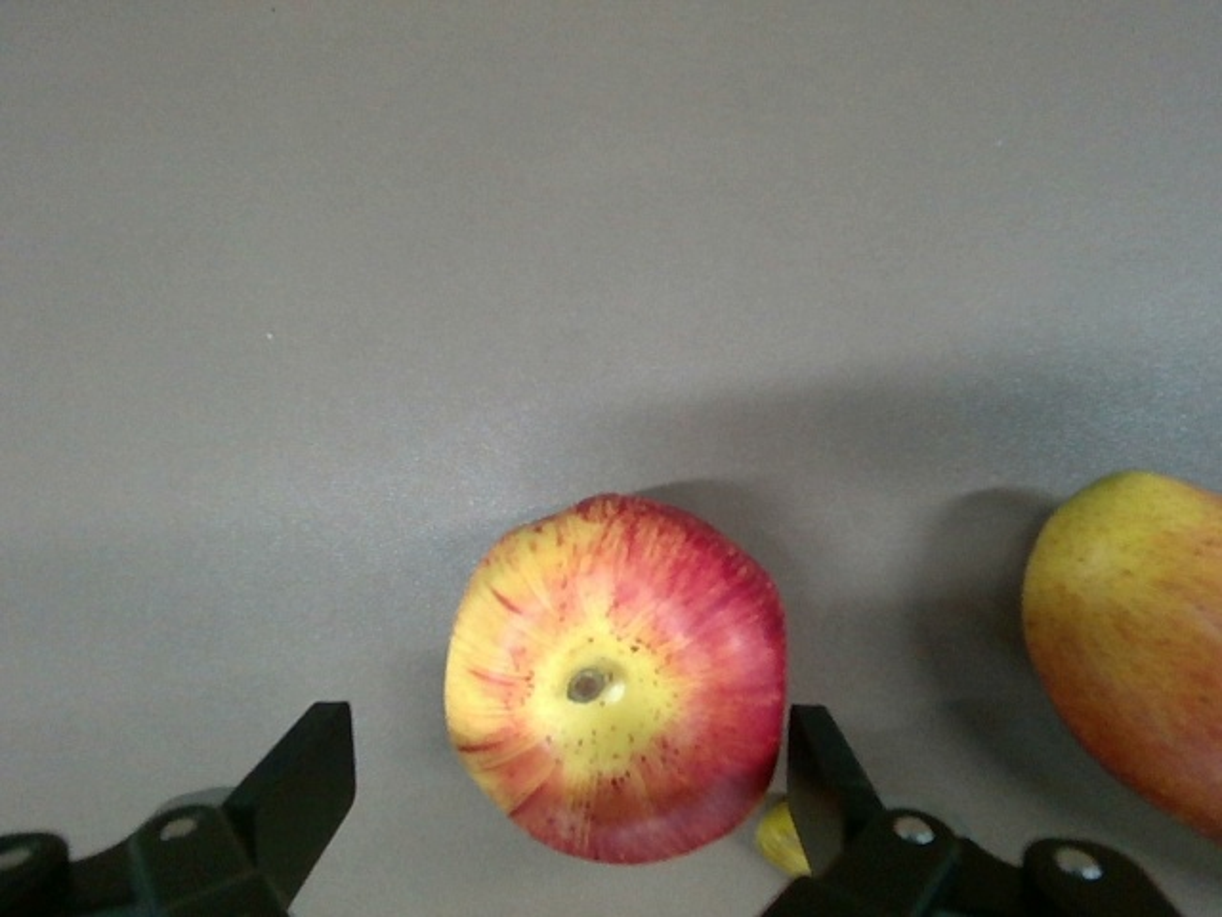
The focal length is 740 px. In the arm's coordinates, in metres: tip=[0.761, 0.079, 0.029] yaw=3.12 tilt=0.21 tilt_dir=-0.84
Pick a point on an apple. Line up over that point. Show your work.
Apple: pixel (615, 705)
Going straight down, the gripper lands at: (570, 746)
Error right in the image ~ 0.016 m
Error up in the image ~ 0.017 m
Image right, in the arm's axes = (cos(yaw), sin(yaw)) = (cos(3.12), sin(3.12)) = (-1.000, 0.022)
Image up, in the arm's axes = (-sin(yaw), cos(yaw)) = (-0.022, -1.000)
Move = error right * image right + error up * image up = 0.016 * (-1.000, 0.022) + 0.017 * (-0.022, -1.000) = (-0.016, -0.017) m
Goal = tip + move = (0.761, 0.079) + (-0.016, -0.017) = (0.745, 0.062) m
Length of the move = sqrt((-0.016)**2 + (-0.017)**2) = 0.023 m
Lined up before the move (within 0.02 m)? 0.023 >= 0.02, so no
